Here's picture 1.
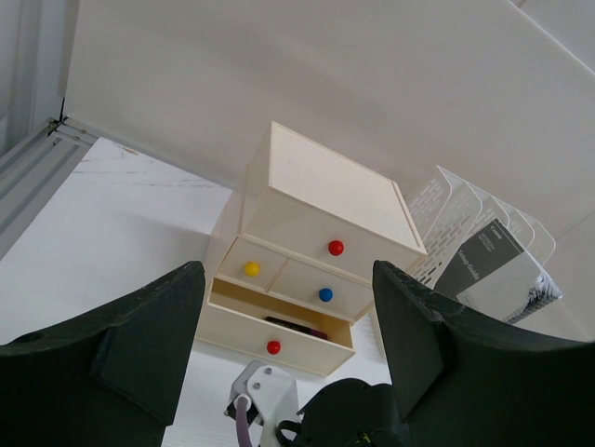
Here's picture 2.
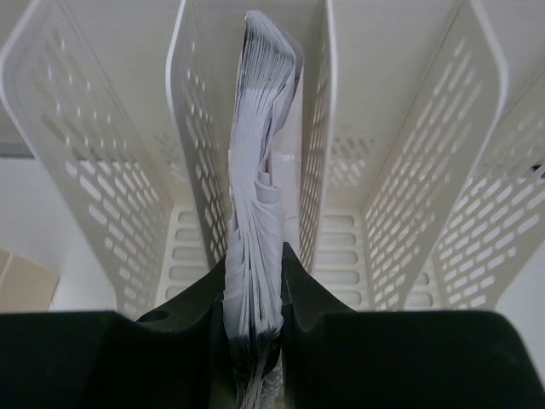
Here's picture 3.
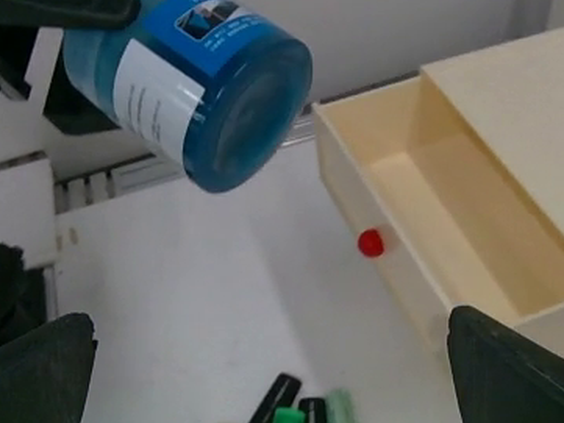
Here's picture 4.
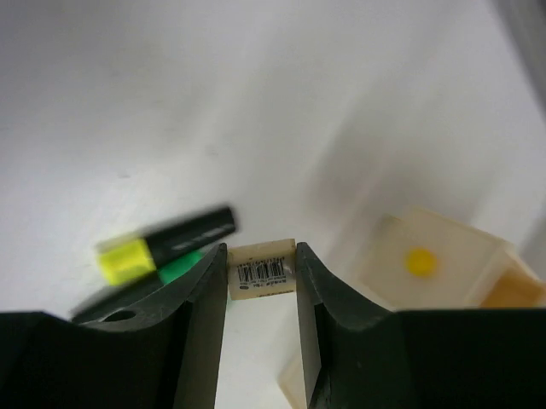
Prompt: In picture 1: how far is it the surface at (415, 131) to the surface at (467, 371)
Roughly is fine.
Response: 740 millimeters.

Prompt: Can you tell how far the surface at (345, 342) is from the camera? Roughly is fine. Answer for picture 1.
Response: 542 millimeters.

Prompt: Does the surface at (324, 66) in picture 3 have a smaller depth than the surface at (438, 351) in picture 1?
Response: Nope.

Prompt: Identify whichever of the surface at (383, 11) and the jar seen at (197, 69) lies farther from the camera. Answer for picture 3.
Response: The surface at (383, 11).

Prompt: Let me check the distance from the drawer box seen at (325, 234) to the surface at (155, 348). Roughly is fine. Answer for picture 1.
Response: 342 millimeters.

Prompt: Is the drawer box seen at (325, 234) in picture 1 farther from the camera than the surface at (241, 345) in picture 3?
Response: Nope.

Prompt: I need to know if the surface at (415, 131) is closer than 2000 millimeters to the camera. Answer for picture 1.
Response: Yep.

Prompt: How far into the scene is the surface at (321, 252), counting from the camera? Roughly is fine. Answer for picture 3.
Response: 669 millimeters.

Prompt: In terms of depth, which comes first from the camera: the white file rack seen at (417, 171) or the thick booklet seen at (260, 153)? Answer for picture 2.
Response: The thick booklet.

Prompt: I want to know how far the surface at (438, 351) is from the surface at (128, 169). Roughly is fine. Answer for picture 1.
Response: 682 millimeters.

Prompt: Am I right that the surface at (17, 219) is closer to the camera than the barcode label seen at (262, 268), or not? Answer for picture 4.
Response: Nope.

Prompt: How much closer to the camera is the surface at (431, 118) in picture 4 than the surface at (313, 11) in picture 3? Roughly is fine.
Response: 495 millimeters.

